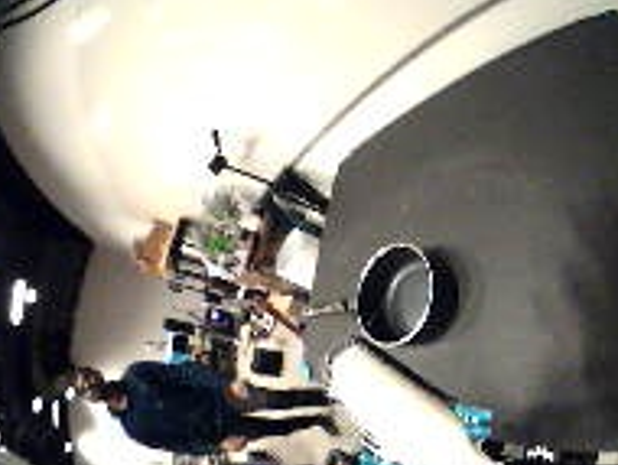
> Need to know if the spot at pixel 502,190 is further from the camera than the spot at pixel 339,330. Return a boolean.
False
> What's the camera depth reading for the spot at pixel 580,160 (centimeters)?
25.1
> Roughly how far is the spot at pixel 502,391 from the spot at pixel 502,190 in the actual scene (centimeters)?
36.4
